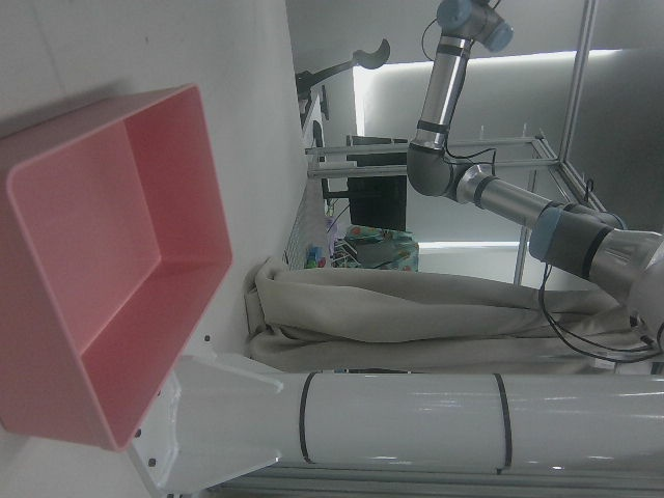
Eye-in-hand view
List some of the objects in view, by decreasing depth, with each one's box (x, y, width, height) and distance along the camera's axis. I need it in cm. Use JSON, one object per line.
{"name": "beige cloth", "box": [246, 259, 389, 115], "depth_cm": 99.3}
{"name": "pink plastic box", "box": [0, 86, 231, 364], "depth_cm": 55.1}

